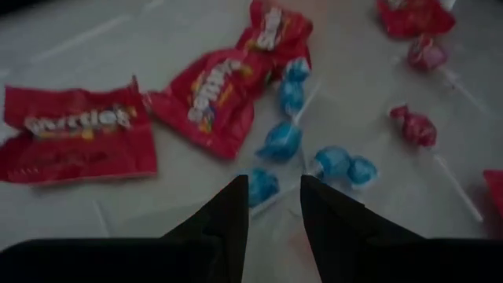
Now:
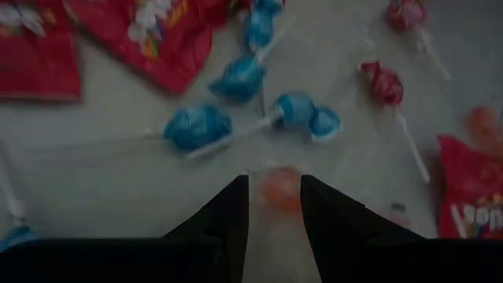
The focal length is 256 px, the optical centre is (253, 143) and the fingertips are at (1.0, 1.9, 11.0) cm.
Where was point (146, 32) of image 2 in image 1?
[202, 113]
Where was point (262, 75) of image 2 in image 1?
[300, 136]
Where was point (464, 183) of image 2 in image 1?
out of view
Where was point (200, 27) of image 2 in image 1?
[244, 103]
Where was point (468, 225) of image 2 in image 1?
out of view
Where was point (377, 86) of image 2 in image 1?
[409, 130]
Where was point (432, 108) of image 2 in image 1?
[472, 143]
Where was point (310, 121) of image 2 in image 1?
[348, 171]
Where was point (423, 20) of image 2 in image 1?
[445, 60]
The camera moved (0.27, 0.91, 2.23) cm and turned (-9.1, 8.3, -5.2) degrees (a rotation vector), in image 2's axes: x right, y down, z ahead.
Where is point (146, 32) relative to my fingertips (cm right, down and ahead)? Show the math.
In image 1: (202, 113)
Lens distortion: small
With the camera's turn undone = (202, 113) rotated by (9.1, -8.3, 5.2) degrees = (165, 62)
Parallax in y = 62 - 32 = 30 px
Pixels from centre = 62 - 143 = -81 px
Depth = (focal length · move down - pixels from centre · move ahead) / parallax = (256 · 0.91 - (-81) · 2.23) / 30 = (232.96 - (-180.63)) / 30 = 413.59 / 30 = 13.8 cm
Right of the camera = (x - centre x) · depth / focal length = (146 - 253) · 13.8 / 256 = -5.8 cm
Down from the camera = (y - centre y) · depth / focal length = (32 - 143) · 13.8 / 256 = -6.0 cm
From the fingertips = (right, down, depth) - fingertips = (-5.8, -6.0, 13.8) - (1.0, 1.9, 11.0) = (-6.8, -7.9, 2.8) cm
Is that point where the fingertips would close? no
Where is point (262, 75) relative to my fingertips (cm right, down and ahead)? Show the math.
In image 1: (300, 136)
Lens distortion: small
With the camera's turn undone = (300, 136) rotated by (9.1, -8.3, 5.2) degrees = (265, 98)
Parallax in y = 98 - 75 = 23 px
Pixels from centre = 98 - 143 = -45 px
Depth = (focal length · move down - pixels from centre · move ahead) / parallax = (256 · 0.91 - (-45) · 2.23) / 23 = (232.96 - (-100.35)) / 23 = 333.31 / 23 = 14.5 cm
Right of the camera = (x - centre x) · depth / focal length = (262 - 253) · 14.5 / 256 = 0.5 cm
Down from the camera = (y - centre y) · depth / focal length = (75 - 143) · 14.5 / 256 = -3.9 cm
From the fingertips = (right, down, depth) - fingertips = (0.5, -3.9, 14.5) - (1.0, 1.9, 11.0) = (-0.5, -5.8, 3.5) cm
Is that point where the fingertips would close? no
